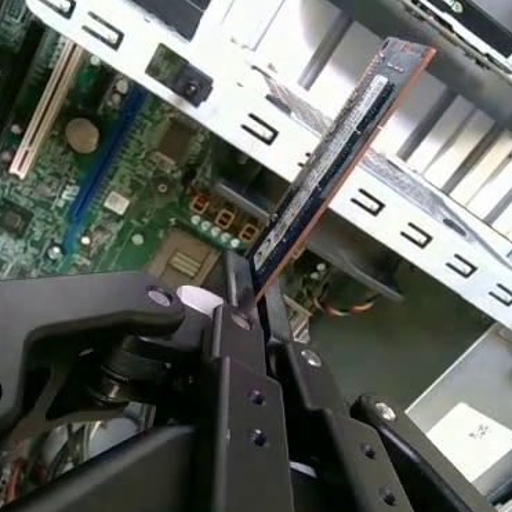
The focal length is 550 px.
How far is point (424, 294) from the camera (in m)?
0.276
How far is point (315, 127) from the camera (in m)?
0.192
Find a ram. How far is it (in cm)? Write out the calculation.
Pixel: (347, 142)
Endpoints: (249, 275), (412, 42)
Span in pixels = sqrt((412 - 249)^2 + (275 - 42)^2) = 284 px
Physical span ≈ 6.7 cm
Depth = focal length * physical span / span in pixels = 550 * 6.7 / 284 = 13.0 cm
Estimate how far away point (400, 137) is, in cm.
33.3
